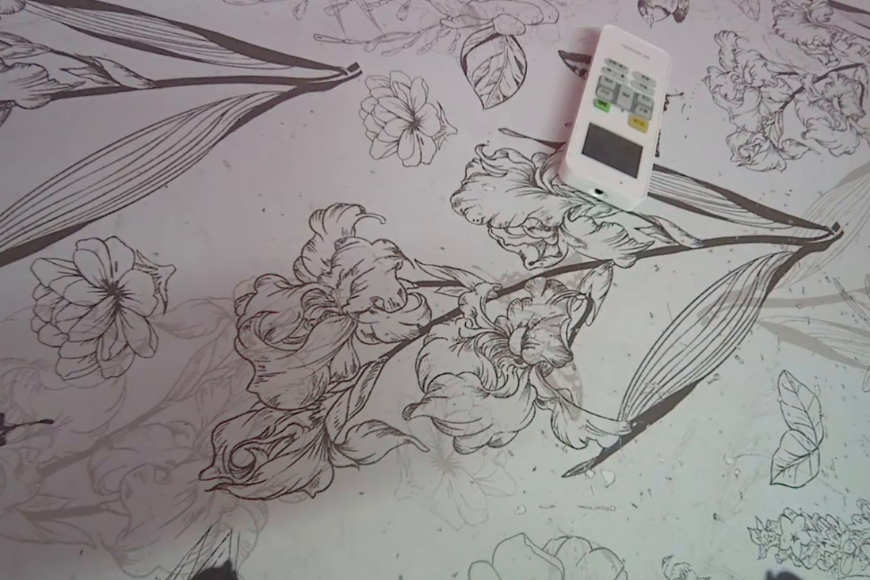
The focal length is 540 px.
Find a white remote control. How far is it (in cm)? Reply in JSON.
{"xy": [607, 162], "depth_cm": 32.2}
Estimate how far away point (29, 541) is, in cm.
19.7
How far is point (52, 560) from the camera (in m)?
0.197
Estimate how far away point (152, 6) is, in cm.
30.3
